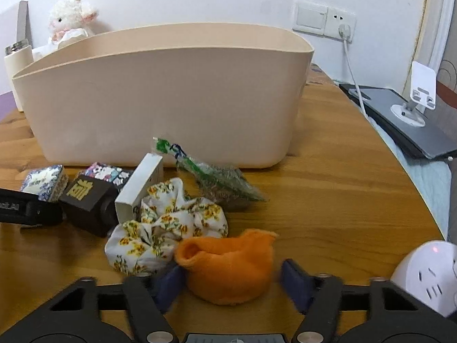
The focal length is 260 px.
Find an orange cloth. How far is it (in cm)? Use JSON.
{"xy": [229, 266], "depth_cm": 14.9}
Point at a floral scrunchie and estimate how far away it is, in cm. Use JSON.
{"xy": [166, 225], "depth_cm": 16.9}
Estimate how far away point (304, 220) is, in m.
0.21
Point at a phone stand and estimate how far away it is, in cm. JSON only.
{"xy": [408, 119], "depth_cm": 49.3}
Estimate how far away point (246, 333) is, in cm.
14.3
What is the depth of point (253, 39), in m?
0.30
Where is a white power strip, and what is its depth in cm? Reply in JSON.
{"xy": [435, 272], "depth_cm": 13.8}
